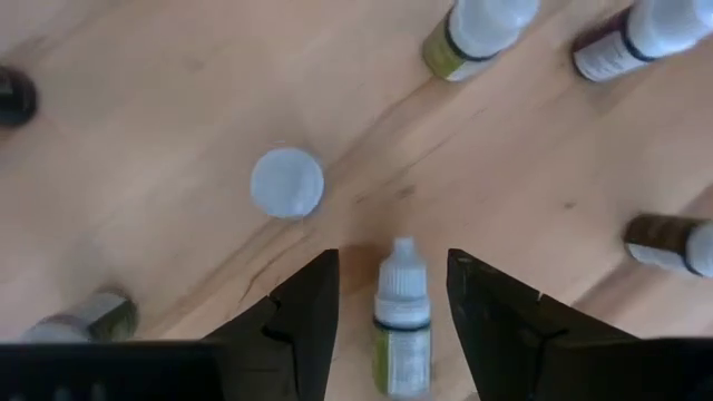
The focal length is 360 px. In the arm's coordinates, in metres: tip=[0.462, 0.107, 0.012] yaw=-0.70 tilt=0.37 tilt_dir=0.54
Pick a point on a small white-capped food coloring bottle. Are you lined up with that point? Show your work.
Small white-capped food coloring bottle: at (399, 318)
Going straight down, the gripper lands at: (395, 261)
Gap right in the picture ≈ 0.001 m
Gap up in the picture ≈ -0.016 m
Picture right, in the arm's axes = (cos(yaw), sin(yaw)) = (cos(-0.70), sin(-0.70)) = (0.765, -0.644)
Picture up, in the arm's axes = (-sin(yaw), cos(yaw)) = (0.644, 0.765)
Move = gap right × picture right + gap up × picture up = 0.001 × (0.765, -0.644) + (-0.016) × (0.644, 0.765) = (-0.010, -0.013) m
Goal = tip + move = (0.462, 0.107) + (-0.010, -0.013) = (0.452, 0.094) m
Distance to move = √((-0.010)² + (-0.013)²) = 0.016 m
Lined up (within 0.02 m)? 0.016 < 0.02, so yes
